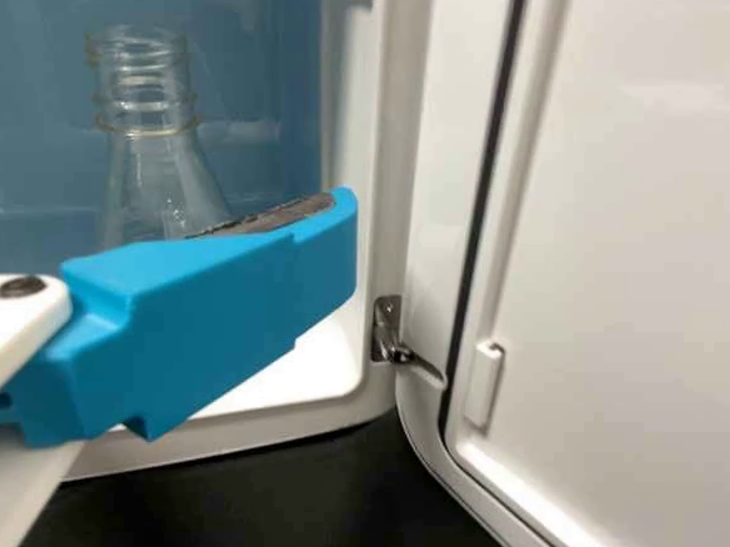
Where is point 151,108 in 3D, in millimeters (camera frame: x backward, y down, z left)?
(-202, -61, 79)

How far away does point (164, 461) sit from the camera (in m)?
0.237

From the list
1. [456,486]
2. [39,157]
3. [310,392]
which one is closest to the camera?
[456,486]

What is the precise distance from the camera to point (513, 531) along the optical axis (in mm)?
200

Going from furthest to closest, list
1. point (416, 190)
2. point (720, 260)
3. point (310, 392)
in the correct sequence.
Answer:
point (310, 392) > point (416, 190) > point (720, 260)

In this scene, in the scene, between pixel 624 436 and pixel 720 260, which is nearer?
pixel 720 260

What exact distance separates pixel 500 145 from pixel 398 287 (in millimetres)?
79

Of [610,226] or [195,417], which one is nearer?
[610,226]

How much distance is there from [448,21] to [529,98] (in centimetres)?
3.4

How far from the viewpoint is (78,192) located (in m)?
0.364

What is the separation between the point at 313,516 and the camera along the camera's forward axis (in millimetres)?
220

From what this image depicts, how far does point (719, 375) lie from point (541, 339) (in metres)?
0.048

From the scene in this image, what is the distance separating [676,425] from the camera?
0.466 feet

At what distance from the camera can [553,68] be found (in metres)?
0.139

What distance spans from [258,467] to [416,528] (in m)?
0.073

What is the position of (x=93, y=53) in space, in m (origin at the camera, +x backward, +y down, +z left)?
(-0.194, -0.078, 0.096)

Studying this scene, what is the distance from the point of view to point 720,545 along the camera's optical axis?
0.465 ft

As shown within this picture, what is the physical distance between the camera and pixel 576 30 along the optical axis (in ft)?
0.433

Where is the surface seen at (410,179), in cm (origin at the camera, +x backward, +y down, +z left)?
(-18.9, -3.3, -1.6)

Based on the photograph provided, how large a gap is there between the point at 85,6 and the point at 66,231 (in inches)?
5.48

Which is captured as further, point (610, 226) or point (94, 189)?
point (94, 189)

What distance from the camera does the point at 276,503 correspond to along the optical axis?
8.87 inches
